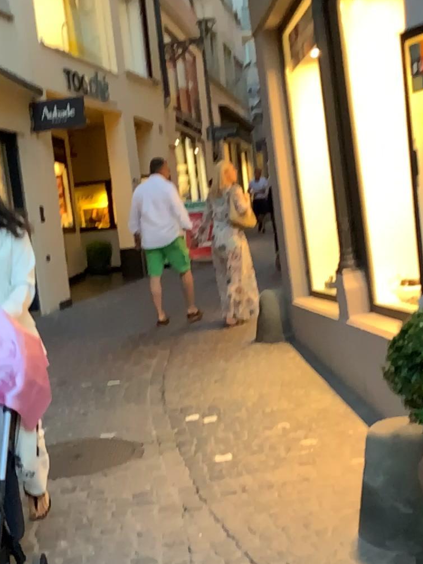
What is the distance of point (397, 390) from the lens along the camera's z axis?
8.70 ft

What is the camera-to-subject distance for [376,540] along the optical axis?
10.7 ft

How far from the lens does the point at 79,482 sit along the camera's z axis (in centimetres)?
452

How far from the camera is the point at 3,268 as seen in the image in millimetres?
3610

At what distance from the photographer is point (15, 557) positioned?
294cm

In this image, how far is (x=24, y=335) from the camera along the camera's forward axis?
10.8 feet
